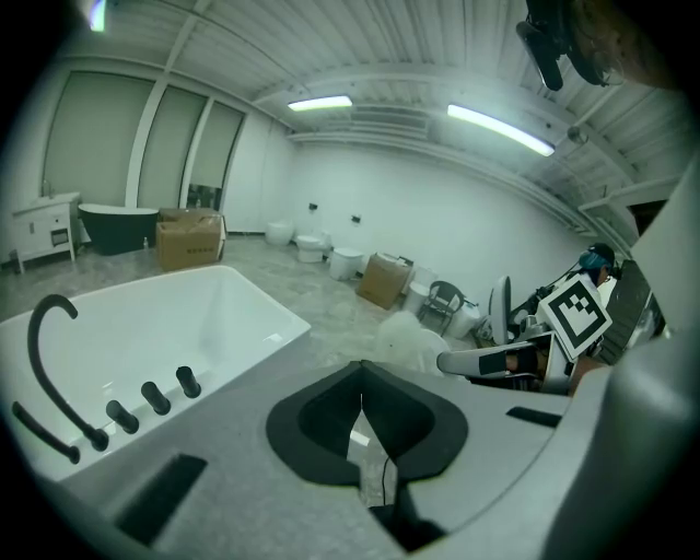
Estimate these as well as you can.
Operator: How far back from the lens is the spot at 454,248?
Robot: About 103.3 in
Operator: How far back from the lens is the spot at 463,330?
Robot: About 86.3 in
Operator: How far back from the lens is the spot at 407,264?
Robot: About 113.7 in
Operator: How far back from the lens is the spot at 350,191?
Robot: About 126.0 in
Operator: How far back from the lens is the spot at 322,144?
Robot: About 128.2 in
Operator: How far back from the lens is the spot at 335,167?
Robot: About 127.3 in
